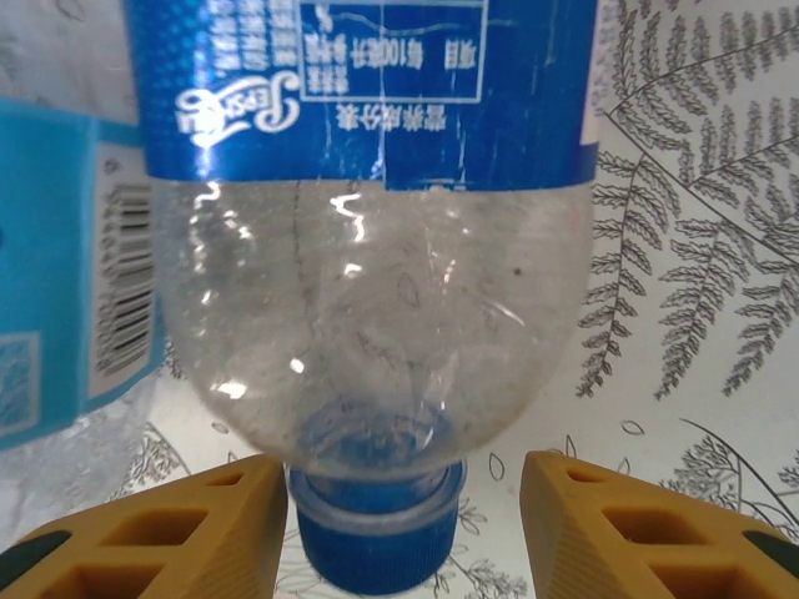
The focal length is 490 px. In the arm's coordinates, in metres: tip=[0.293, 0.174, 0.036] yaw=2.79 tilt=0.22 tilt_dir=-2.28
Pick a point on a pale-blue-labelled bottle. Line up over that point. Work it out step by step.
Pale-blue-labelled bottle: pixel (63, 276)
Spot straight below the gripper: (403, 477)
Offset right in the image ~ -0.041 m
Offset up in the image ~ 0.045 m
Image right, in the arm's axes = (cos(yaw), sin(yaw)) = (cos(2.79), sin(2.79)) = (-0.939, 0.344)
Image up, in the arm's axes = (-sin(yaw), cos(yaw)) = (-0.344, -0.939)
Move = offset right * image right + offset up * image up = -0.041 * (-0.939, 0.344) + 0.045 * (-0.344, -0.939) = (0.023, -0.056) m
Goal = tip + move = (0.293, 0.174) + (0.023, -0.056) = (0.316, 0.118) m
Distance to move = sqrt(0.023**2 + (-0.056)**2) = 0.061 m
Lined up already (within 0.02 m)? 0.061 >= 0.02, so no
